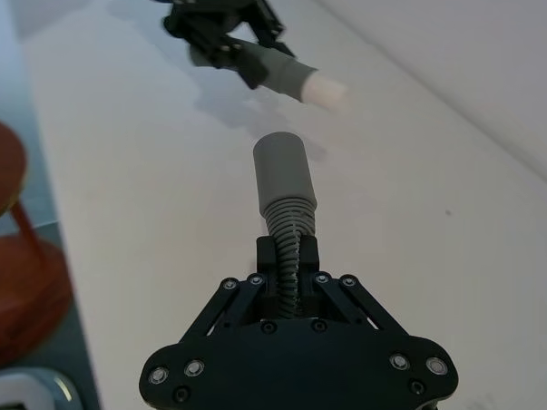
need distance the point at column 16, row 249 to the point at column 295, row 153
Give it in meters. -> Somewhere around 1.395 m.
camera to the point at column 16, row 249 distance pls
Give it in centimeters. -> I'd say 122.8 cm.
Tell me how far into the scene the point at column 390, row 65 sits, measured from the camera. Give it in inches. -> About 21.0 in from the camera.
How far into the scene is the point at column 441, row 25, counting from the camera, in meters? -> Its depth is about 0.509 m.
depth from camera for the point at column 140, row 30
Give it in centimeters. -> Somewhere near 47.5 cm.
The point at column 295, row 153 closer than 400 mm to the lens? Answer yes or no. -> yes
